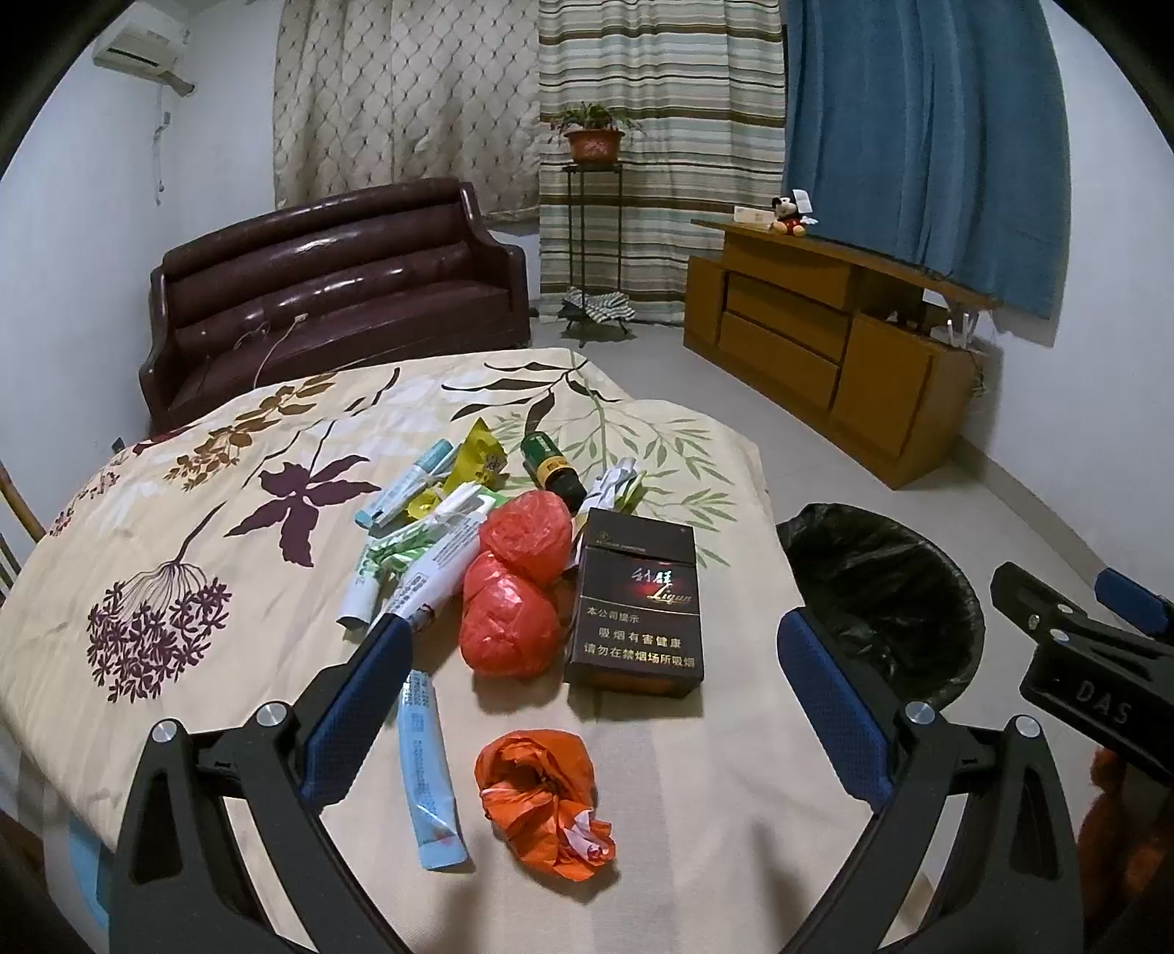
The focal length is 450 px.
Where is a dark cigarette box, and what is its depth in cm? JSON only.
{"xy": [637, 614], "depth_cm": 18.8}
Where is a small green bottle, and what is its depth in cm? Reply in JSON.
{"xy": [544, 461], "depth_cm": 29.5}
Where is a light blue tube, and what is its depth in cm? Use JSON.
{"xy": [422, 746], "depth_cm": 15.2}
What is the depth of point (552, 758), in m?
0.129
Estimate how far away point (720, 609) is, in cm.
21.8
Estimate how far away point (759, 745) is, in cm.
16.1
